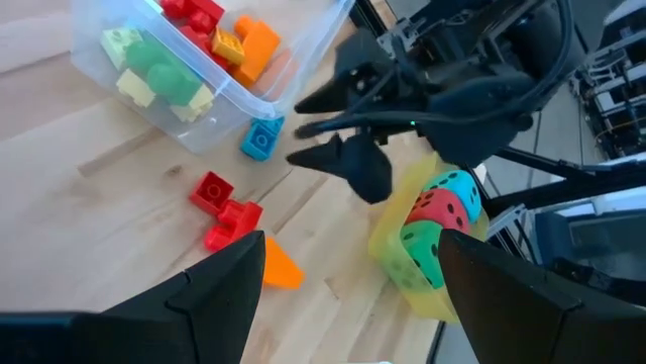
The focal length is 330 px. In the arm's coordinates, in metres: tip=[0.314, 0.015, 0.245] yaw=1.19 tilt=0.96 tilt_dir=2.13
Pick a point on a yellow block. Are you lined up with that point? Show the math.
Yellow block: pixel (133, 87)
Going straight down, the gripper lands at: (153, 287)
Offset right in the image: about -0.057 m
Offset up in the image: about 0.168 m
Image right, in the arm's axes = (cos(yaw), sin(yaw)) = (cos(1.19), sin(1.19)) = (0.372, 0.928)
Image up, in the arm's axes = (-sin(yaw), cos(yaw)) = (-0.928, 0.372)
Move = offset right * image right + offset up * image up = -0.057 * (0.372, 0.928) + 0.168 * (-0.928, 0.372) = (-0.177, 0.010) m
Target = tip + move = (0.314, 0.015) + (-0.177, 0.010) = (0.137, 0.025) m
Length of the move = sqrt((-0.177)^2 + 0.010^2) = 0.177 m
Lined up (within 0.02 m)? 0.177 >= 0.02, so no
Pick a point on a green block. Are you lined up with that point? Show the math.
Green block: pixel (420, 233)
Going straight down, the gripper lands at: (153, 287)
Offset right in the image: about 0.331 m
Offset up in the image: about 0.091 m
Image right, in the arm's axes = (cos(yaw), sin(yaw)) = (cos(1.19), sin(1.19)) = (0.372, 0.928)
Image up, in the arm's axes = (-sin(yaw), cos(yaw)) = (-0.928, 0.372)
Move = offset right * image right + offset up * image up = 0.331 * (0.372, 0.928) + 0.091 * (-0.928, 0.372) = (0.039, 0.341) m
Target = tip + move = (0.314, 0.015) + (0.039, 0.341) = (0.353, 0.356) m
Length of the move = sqrt(0.039^2 + 0.341^2) = 0.343 m
Lined up (within 0.02 m)? 0.343 >= 0.02, so no
